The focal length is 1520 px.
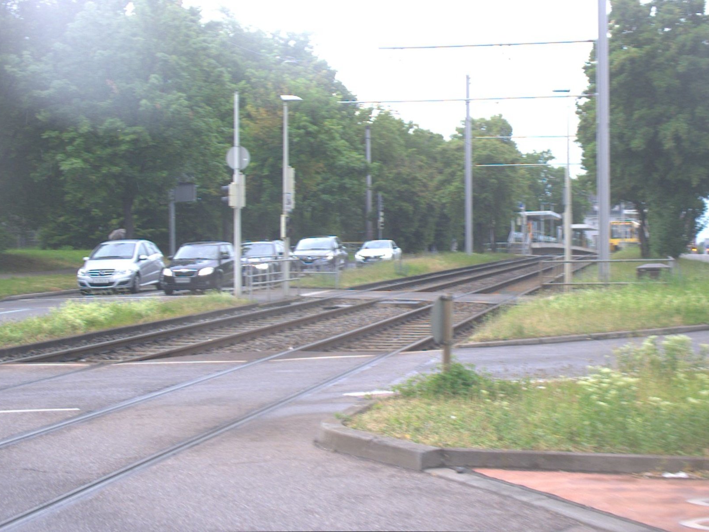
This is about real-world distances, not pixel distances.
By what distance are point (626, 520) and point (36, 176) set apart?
5207 centimetres

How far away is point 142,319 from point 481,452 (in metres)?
18.2

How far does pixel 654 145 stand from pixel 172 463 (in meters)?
42.7

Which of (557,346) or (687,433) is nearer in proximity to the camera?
(687,433)

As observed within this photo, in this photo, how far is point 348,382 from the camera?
1707 centimetres

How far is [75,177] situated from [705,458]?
53.0 metres

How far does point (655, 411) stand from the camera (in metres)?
9.72

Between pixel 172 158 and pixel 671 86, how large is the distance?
18.6 metres

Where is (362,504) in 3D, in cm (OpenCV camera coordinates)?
(4, 139, 890)

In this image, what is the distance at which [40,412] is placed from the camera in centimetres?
1412

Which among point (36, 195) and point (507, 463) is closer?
point (507, 463)

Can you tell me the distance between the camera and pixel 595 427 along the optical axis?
10.1 m

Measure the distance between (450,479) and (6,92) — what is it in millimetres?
51228

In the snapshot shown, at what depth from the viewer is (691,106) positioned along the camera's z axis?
51655 millimetres

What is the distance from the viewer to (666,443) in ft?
31.3

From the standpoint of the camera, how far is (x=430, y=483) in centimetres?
940

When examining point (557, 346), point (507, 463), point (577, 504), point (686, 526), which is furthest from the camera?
point (557, 346)

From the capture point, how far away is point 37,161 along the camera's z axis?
5819 centimetres

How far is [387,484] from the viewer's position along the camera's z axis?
9.39 m

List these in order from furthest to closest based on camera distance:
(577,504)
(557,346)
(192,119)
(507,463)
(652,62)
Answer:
(192,119) → (652,62) → (557,346) → (507,463) → (577,504)

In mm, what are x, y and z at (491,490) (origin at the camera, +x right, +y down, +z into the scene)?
(822, 1331, 9094)

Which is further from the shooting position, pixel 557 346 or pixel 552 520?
pixel 557 346

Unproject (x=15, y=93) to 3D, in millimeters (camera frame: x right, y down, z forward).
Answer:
(-12898, -6534, 57718)
